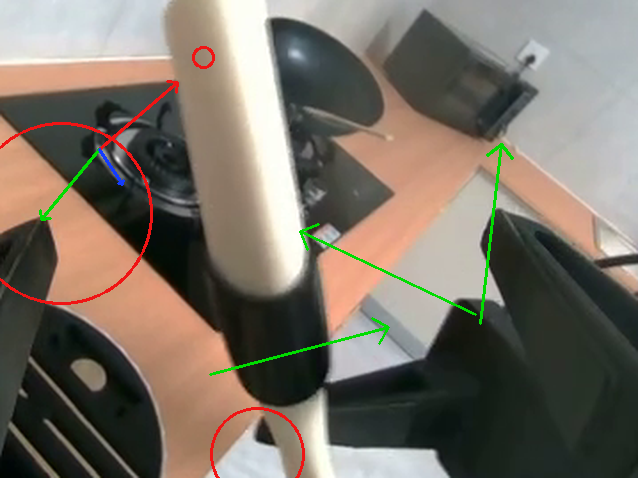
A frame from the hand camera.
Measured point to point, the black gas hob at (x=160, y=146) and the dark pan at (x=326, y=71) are 574 millimetres apart.
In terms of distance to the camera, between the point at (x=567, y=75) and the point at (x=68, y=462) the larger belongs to the point at (x=567, y=75).
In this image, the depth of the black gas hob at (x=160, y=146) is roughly 703 millimetres.
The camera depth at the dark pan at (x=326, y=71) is 1192 millimetres.
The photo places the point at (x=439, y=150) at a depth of 1488 millimetres.
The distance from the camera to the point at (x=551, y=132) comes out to 1749 millimetres.
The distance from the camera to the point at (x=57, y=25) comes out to 707 millimetres.
